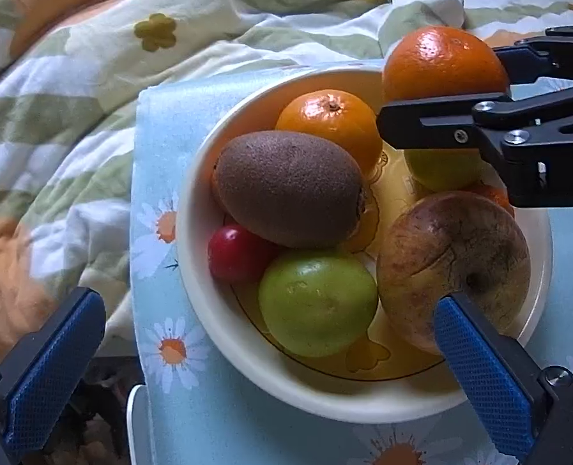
Query: Estimate how far the surface at (150, 37) lies from the surface at (408, 318) in the physical scene. Report lengths in m.
Result: 0.535 meters.
Query: Work out how much farther the surface at (150, 37) lies from the camera than the surface at (300, 296) does. Report lengths in m.
Result: 0.346 meters.
Query: What's the distance from my viewpoint to the surface at (229, 365)? Report lengths in m.
Result: 0.192 meters.
Query: Find which of the surface at (469, 238) and the surface at (236, 234) lies farther from the camera.
Result: The surface at (236, 234).
Query: Estimate the real-world distance between the surface at (236, 234) and the surface at (229, 365). Report lengths in m.
Result: 0.068 meters.
Query: i need the depth for the surface at (408, 318)
Report lengths in m.
Result: 0.147 meters.
Query: The surface at (500, 301) is less than 0.3 meters from camera, true?
Result: Yes.
Query: Find the real distance, not the image one, between the surface at (469, 238) and the surface at (300, 296). Report lengths in m.
Result: 0.069 meters.
